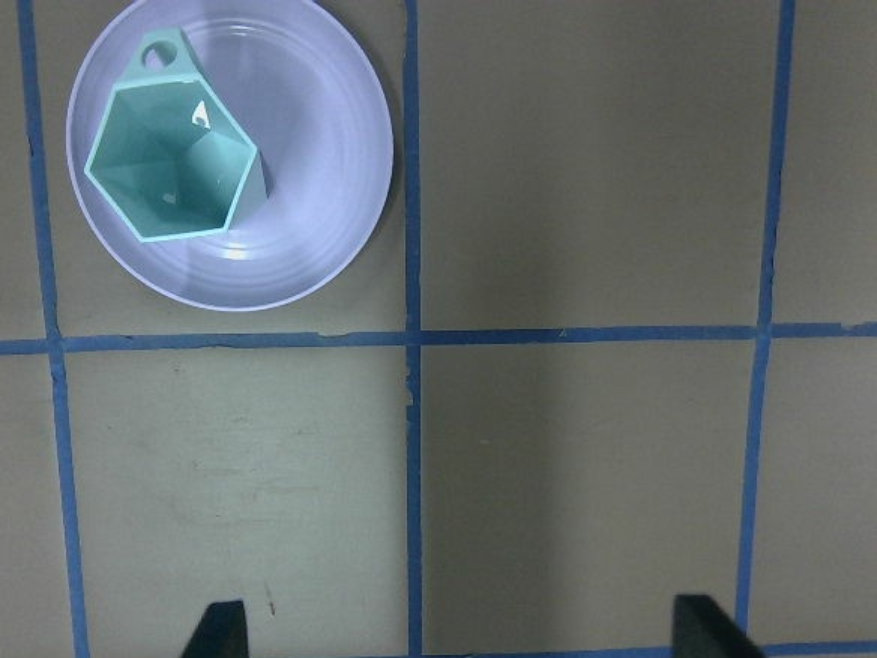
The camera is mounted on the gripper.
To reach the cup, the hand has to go left.
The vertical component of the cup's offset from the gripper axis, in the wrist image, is 15 centimeters up.
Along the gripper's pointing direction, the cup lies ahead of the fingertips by 31 centimeters.
